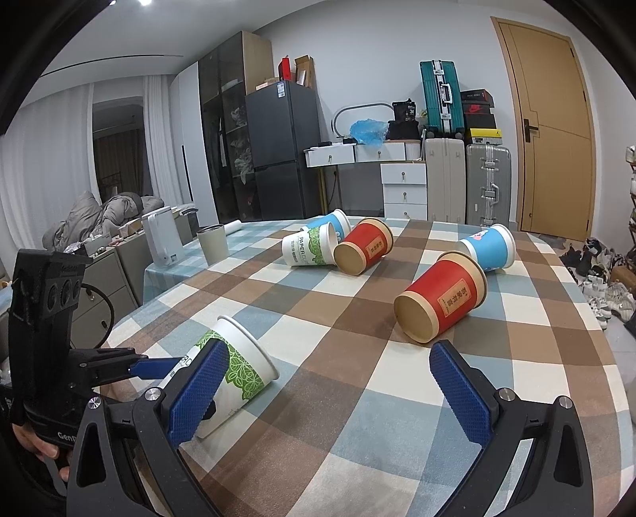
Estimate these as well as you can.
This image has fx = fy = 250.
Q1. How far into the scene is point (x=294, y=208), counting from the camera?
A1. 2102 mm

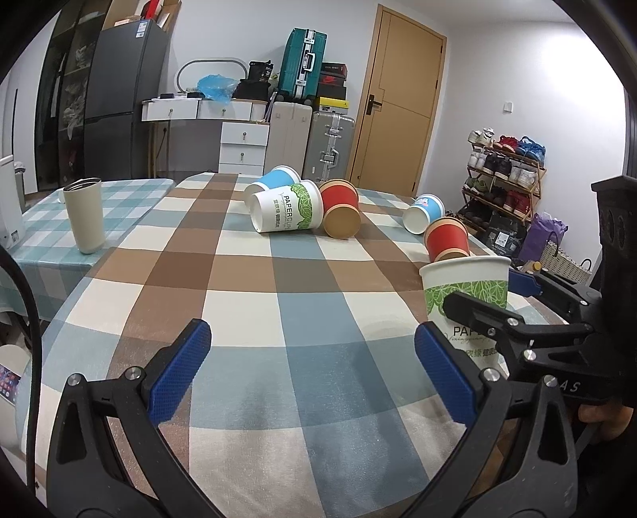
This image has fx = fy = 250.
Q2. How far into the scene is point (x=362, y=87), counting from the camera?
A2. 1977 mm

